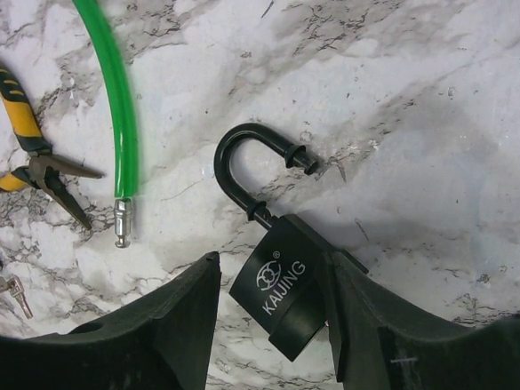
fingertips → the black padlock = 0.8 inches
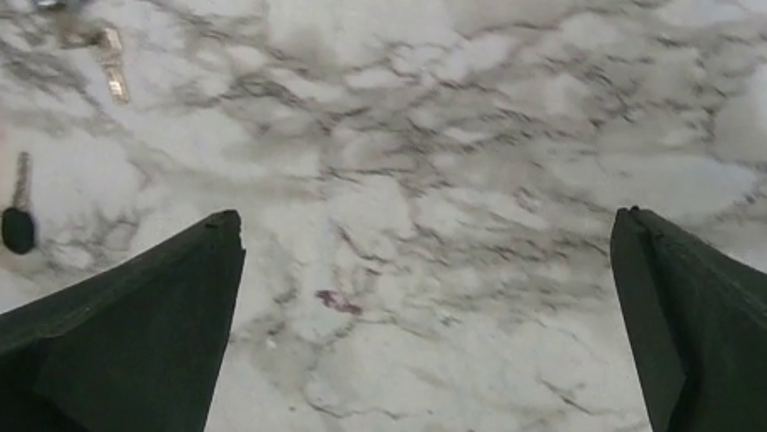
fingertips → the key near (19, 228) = 13.8 inches
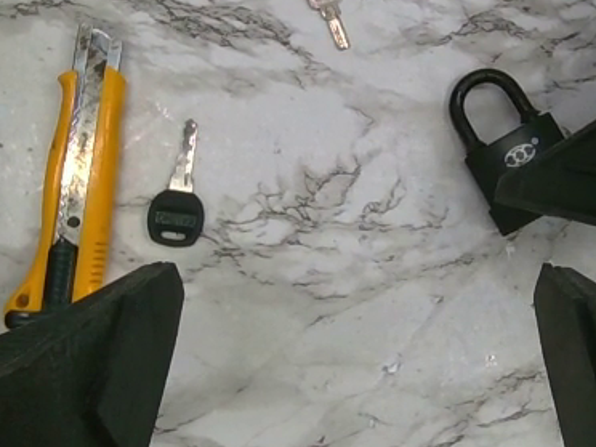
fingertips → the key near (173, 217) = 7.4 inches
